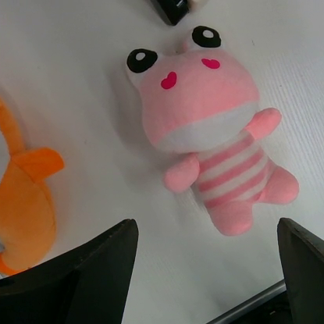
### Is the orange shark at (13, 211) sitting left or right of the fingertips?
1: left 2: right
1

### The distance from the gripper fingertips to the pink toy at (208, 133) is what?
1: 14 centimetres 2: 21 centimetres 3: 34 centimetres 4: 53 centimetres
1

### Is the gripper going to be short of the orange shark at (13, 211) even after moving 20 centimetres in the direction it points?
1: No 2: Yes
1

